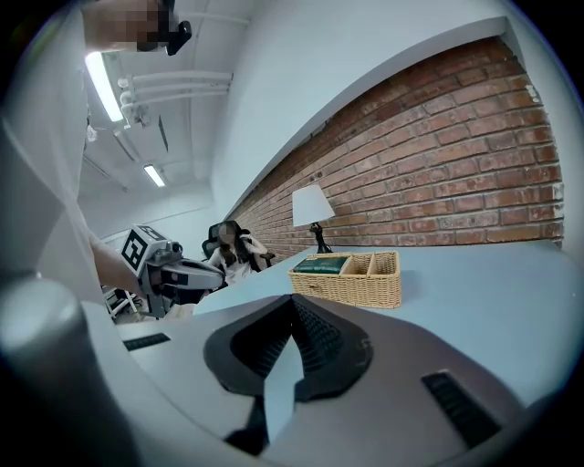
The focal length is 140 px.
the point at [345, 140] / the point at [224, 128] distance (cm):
189.6
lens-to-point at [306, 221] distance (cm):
64.6
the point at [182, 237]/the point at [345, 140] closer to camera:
point at [345, 140]
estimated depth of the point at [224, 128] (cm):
157.3
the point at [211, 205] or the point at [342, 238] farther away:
point at [211, 205]
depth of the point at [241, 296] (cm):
52.6
